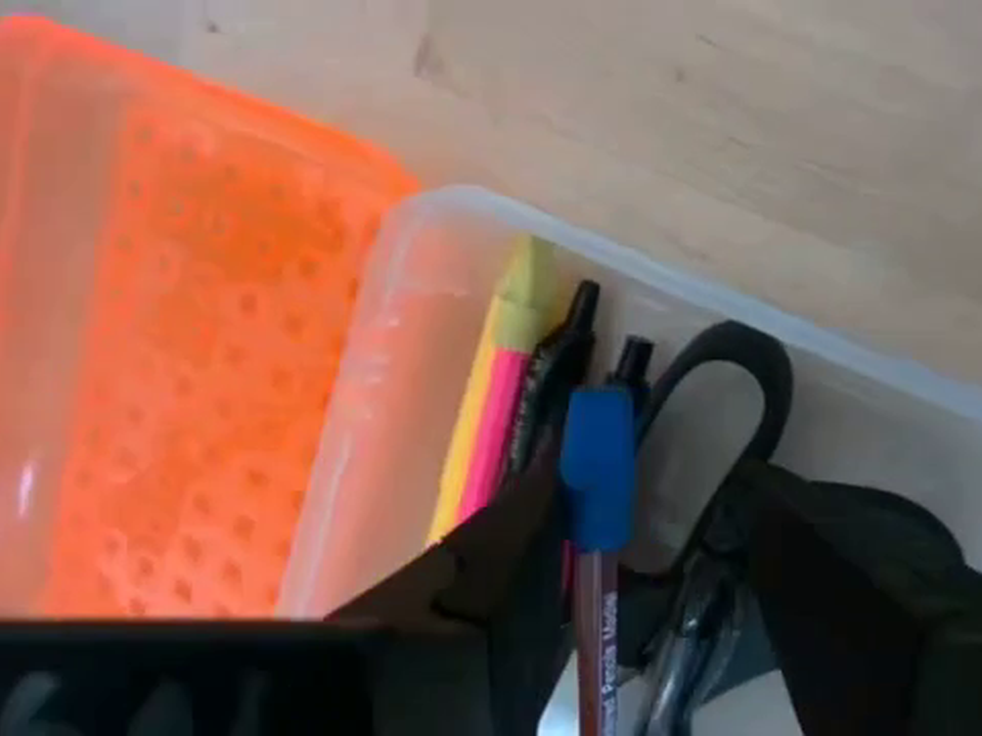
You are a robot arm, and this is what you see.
Is the fingertip distance to the black-handled scissors seen at (719, 399) shorter than 7 cm?
a. No b. Yes

b. Yes

The blue-capped pen seen at (594, 471), left or right of the fingertips, and how much, in cm?

Left by 1.0 cm.

How far should the fingers shift up or down, in the wrist frame, to be in line with the blue-capped pen seen at (594, 471), in cm?

Up by 0.9 cm.

